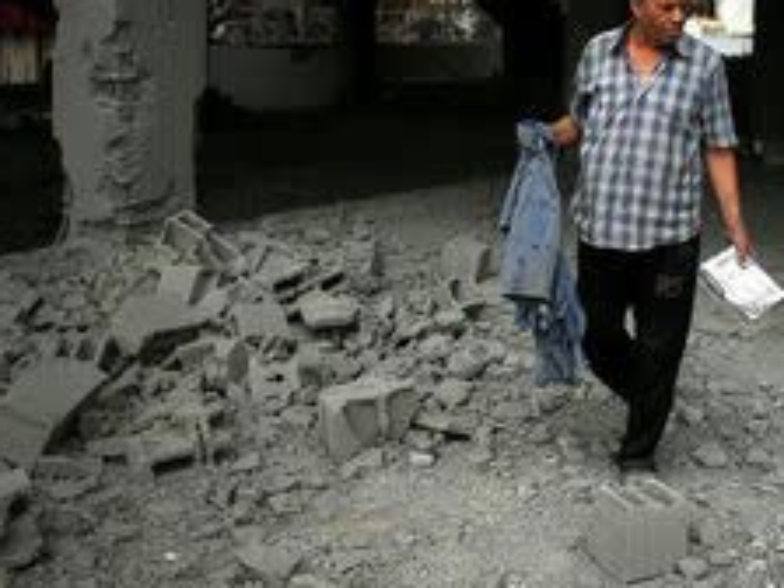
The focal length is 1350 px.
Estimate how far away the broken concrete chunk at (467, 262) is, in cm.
716.8
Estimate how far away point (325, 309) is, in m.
6.008
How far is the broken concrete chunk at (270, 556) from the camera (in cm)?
423.0
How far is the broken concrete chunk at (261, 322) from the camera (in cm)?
588.7
